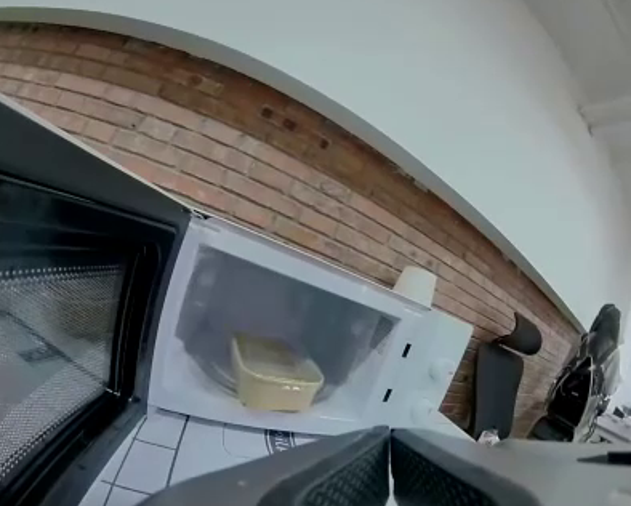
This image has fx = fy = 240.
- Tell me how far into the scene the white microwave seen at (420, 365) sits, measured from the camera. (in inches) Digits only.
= 11.7
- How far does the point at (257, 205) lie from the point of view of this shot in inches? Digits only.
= 28.9
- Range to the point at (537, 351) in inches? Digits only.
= 32.1
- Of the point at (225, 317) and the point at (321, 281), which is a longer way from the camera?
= point at (225, 317)
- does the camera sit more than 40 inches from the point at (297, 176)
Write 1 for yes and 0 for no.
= 0
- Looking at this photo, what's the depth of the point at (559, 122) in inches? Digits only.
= 37.0
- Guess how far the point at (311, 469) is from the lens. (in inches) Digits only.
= 2.2
